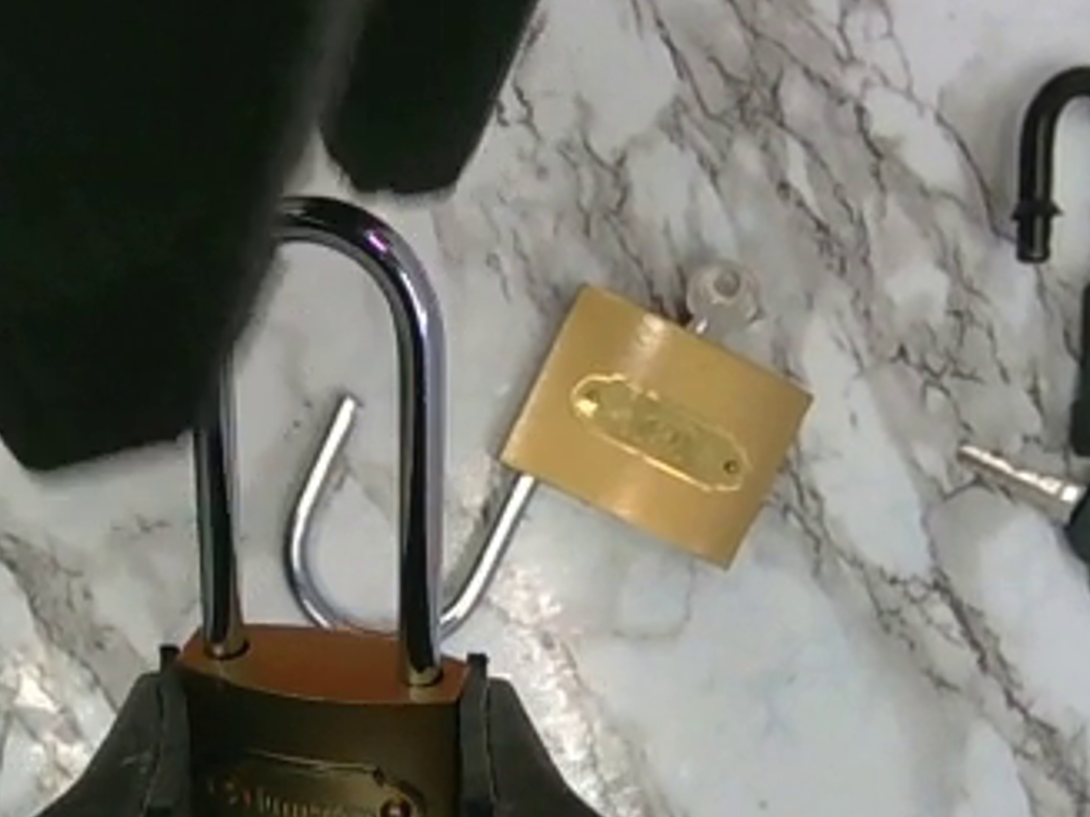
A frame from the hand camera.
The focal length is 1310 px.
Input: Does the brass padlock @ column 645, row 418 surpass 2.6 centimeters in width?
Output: yes
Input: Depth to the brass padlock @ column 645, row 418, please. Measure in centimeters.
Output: Estimated at 32.8 centimeters.
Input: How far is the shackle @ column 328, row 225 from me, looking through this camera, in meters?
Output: The camera is 0.113 meters from the shackle @ column 328, row 225.
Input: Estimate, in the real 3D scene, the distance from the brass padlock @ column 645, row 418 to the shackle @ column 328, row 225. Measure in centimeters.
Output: Somewhere around 22.5 centimeters.
